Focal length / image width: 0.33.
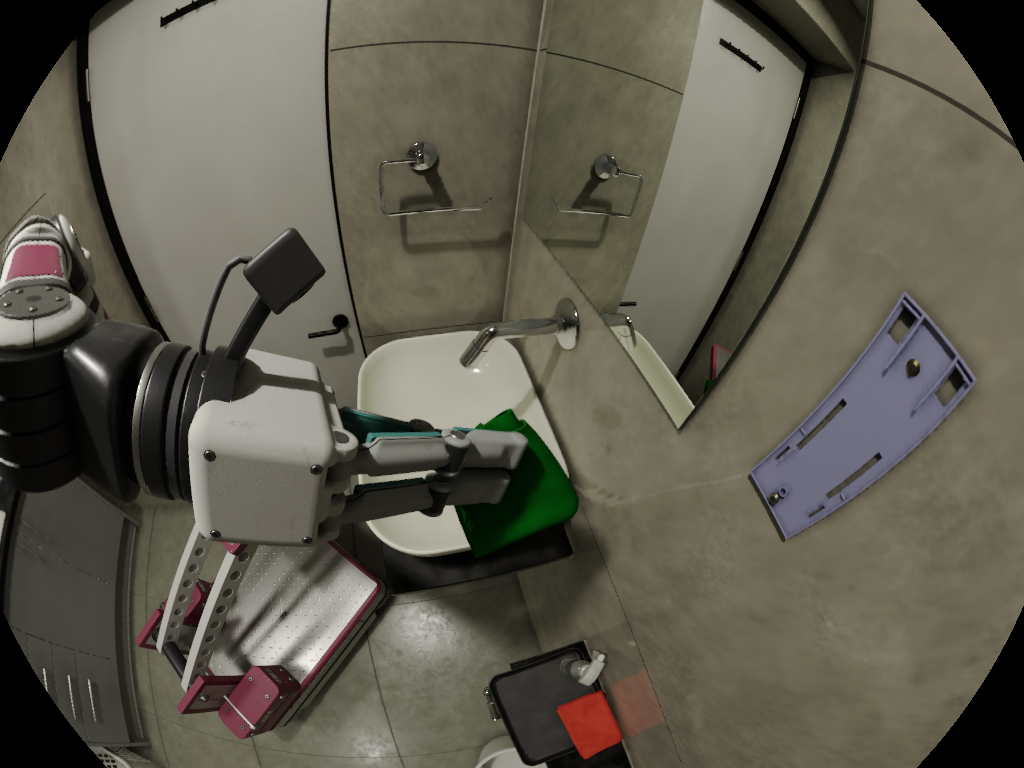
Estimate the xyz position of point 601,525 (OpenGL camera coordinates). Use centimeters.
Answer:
(14.0, -22.1, -48.1)

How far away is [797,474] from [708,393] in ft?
0.348

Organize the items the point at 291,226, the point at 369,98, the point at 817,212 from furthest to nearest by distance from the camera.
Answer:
the point at 291,226 → the point at 369,98 → the point at 817,212

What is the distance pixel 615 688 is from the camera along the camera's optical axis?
448 millimetres

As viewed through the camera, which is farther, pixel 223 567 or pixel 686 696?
pixel 223 567

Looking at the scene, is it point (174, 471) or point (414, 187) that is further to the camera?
point (414, 187)

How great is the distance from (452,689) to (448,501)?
1280 mm

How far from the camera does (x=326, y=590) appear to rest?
859mm

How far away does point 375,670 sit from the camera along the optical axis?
0.859m

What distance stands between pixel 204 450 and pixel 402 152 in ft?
2.017

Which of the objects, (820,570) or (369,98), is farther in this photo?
(369,98)

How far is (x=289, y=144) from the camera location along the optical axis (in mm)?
506

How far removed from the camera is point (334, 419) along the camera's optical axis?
120 millimetres

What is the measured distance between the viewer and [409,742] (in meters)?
0.672

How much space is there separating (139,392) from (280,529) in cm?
7.0

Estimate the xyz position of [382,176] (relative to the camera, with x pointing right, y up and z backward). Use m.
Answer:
(-0.223, 0.358, -0.474)

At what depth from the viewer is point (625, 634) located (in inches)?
16.46

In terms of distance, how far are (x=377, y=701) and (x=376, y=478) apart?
1050mm

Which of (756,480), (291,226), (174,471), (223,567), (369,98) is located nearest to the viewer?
(174,471)

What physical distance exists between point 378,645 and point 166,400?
4.481ft

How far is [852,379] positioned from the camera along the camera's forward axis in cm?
12.6

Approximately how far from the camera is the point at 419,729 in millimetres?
720

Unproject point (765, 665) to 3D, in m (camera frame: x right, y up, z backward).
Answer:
(0.232, -0.258, -0.165)
